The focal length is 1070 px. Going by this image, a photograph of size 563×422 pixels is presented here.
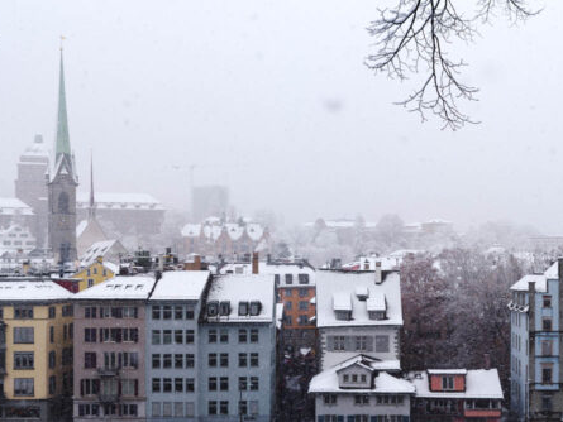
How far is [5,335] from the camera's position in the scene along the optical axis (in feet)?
168

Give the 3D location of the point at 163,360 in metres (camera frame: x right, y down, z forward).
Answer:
(-5.56, 7.08, 50.57)

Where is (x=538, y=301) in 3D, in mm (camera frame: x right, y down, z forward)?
(11842, 4177, 49942)

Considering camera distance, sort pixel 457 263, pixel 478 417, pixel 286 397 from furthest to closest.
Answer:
pixel 457 263
pixel 286 397
pixel 478 417

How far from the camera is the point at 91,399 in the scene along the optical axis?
50129 millimetres

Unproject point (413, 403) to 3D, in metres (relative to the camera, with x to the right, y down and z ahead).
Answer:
(5.93, 8.72, 48.70)

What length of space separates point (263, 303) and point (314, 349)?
1897 cm

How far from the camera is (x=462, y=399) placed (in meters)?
48.5

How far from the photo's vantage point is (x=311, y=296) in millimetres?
77288

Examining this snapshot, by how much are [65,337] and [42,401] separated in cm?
366

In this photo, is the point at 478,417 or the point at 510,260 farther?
the point at 510,260

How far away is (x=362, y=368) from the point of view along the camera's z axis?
47441 mm

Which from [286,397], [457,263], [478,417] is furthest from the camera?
[457,263]

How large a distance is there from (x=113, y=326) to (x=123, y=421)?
4.50 m

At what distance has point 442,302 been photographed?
6513cm

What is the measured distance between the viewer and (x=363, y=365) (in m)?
47.5

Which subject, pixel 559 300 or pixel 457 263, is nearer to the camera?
pixel 559 300

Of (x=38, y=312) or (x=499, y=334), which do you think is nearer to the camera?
(x=38, y=312)

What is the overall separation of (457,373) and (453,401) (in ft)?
4.14

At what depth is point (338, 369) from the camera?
1881 inches

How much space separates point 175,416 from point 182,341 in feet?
11.7

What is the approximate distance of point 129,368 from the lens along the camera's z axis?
50.5m

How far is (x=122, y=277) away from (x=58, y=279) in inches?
234
